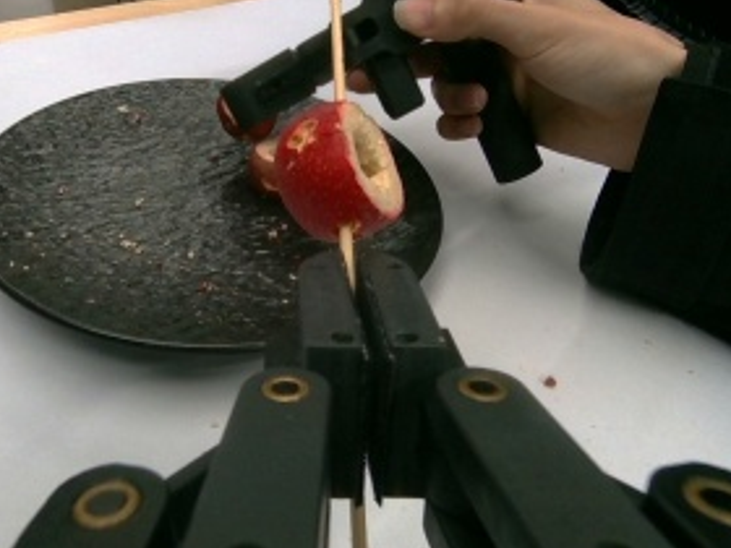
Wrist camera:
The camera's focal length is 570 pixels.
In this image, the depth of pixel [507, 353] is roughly 238 millimetres.
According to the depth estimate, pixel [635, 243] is 258 millimetres from the camera.
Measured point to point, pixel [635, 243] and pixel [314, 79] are 158 millimetres apart.
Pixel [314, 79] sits 259 millimetres from the camera.
